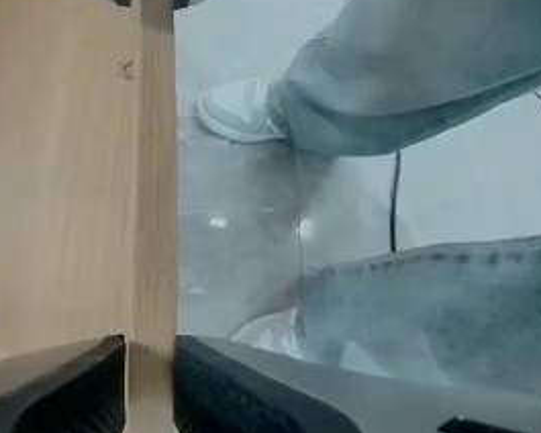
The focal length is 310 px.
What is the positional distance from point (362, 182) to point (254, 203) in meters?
0.204

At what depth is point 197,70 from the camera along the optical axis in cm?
53.6

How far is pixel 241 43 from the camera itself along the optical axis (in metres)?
0.570

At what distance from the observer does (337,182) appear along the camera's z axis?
569mm

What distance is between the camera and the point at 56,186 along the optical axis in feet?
0.393

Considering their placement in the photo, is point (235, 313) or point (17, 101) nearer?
point (17, 101)

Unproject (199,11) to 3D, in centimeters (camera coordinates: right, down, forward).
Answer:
(-12.1, -43.2, 56.3)

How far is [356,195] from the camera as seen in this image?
22.64 inches

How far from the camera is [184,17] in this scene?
1.810ft

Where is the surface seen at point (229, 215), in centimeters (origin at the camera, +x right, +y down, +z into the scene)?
(-6.5, -0.1, 50.9)

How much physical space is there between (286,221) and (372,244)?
0.160 metres

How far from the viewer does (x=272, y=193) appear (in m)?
0.534

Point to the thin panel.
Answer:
[154, 168]

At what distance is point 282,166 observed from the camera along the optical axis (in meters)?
0.547

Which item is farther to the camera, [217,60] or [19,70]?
[217,60]

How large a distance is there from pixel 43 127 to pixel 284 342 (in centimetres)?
41.8

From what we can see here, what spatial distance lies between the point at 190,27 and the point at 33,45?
52.1 centimetres

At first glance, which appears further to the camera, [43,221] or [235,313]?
[235,313]
